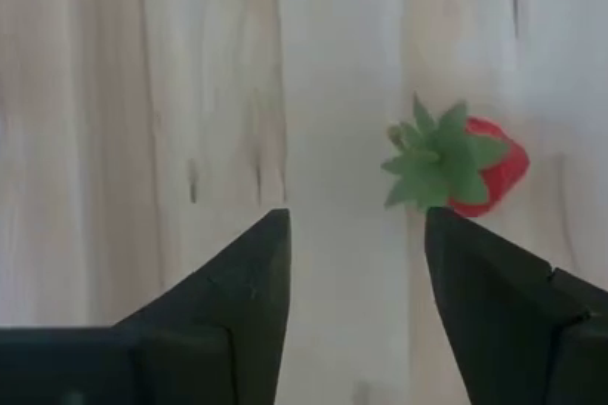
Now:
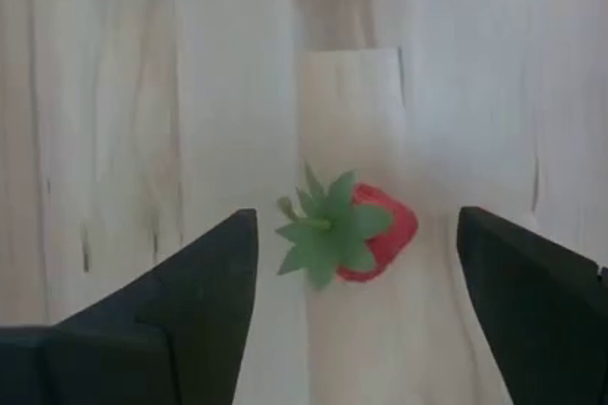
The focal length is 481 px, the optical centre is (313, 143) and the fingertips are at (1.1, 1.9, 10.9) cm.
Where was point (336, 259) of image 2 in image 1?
[446, 191]
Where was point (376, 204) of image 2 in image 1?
[488, 136]
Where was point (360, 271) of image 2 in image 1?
[471, 204]
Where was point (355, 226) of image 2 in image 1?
[468, 158]
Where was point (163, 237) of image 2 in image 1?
[266, 172]
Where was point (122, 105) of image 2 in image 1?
[226, 38]
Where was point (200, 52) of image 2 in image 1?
out of view
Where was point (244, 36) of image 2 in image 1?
out of view
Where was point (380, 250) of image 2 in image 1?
[494, 183]
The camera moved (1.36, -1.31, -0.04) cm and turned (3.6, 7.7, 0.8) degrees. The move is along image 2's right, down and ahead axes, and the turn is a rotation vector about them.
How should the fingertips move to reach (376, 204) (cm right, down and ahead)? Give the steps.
Same point in image 1: (488, 136)
Lens distortion: small
Corrected for the turn = (488, 136) rotated by (-3.6, -7.7, -0.8) degrees = (418, 164)
Shift in x = 418 - 376 = 42 px
Pixels from centre = 418 - 313 = 105 px
Depth = (focal length · move right - pixels from centre · move ahead) / shift = (481 · 1.36 - 105 · (-0.04)) / 42 = (654.16 - (-4.2)) / 42 = 658.36 / 42 = 15.7 cm
Right of the camera = (x - centre x) · depth / focal length = (376 - 313) · 15.7 / 481 = 2.1 cm
Down from the camera = (y - centre y) · depth / focal length = (204 - 143) · 15.7 / 481 = 2.0 cm
From the fingertips = (right, down, depth) - fingertips = (2.1, 2.0, 15.7) - (1.1, 1.9, 10.9) = (1.0, 0.1, 4.8) cm
Between the fingers? no
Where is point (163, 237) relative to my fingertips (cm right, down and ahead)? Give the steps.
Same point in image 1: (266, 172)
Lens distortion: small
Corrected for the turn = (266, 172) rotated by (-3.6, -7.7, -0.8) degrees = (200, 205)
Shift in x = 200 - 163 = 37 px
Pixels from centre = 200 - 313 = -113 px
Depth = (focal length · move right - pixels from centre · move ahead) / shift = (481 · 1.36 - (-113) · (-0.04)) / 37 = (654.16 - 4.52) / 37 = 649.64 / 37 = 17.6 cm
Right of the camera = (x - centre x) · depth / focal length = (163 - 313) · 17.6 / 481 = -5.5 cm
Down from the camera = (y - centre y) · depth / focal length = (237 - 143) · 17.6 / 481 = 3.4 cm
From the fingertips = (right, down, depth) - fingertips = (-5.5, 3.4, 17.6) - (1.1, 1.9, 10.9) = (-6.6, 1.5, 6.7) cm
Between the fingers? no
